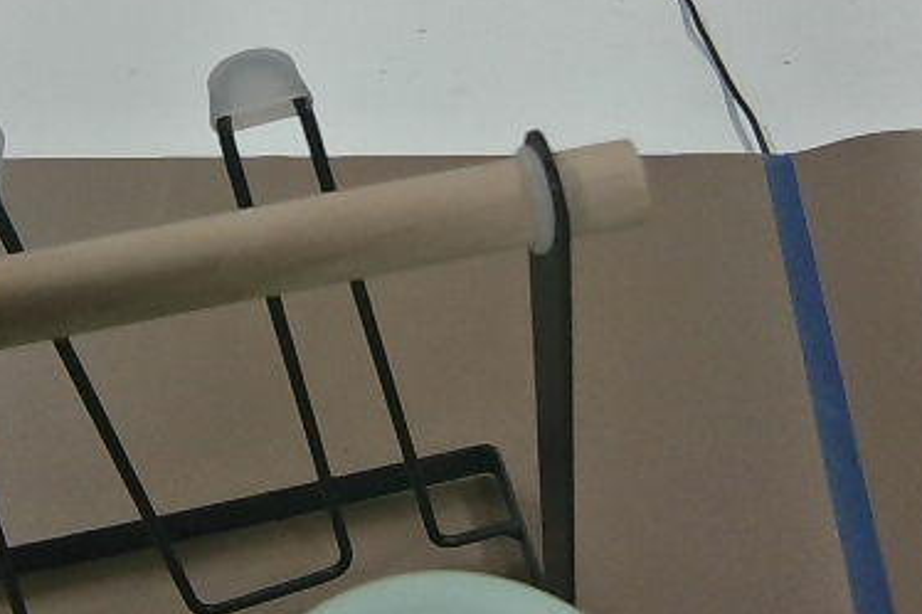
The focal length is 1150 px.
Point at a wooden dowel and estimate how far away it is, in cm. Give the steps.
Location: (294, 245)
Opposite edges: (46, 250), (63, 333)
Size in pixels = √((63 − 46)² + (333 − 250)²) = 85 px
True size ≈ 1.3 cm
Distance from the camera = focal length × true size / size in pixels = 1150 × 1.3 / 85 = 17.6 cm
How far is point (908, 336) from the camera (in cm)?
36.2
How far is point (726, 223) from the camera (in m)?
0.41
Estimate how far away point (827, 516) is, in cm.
32.1
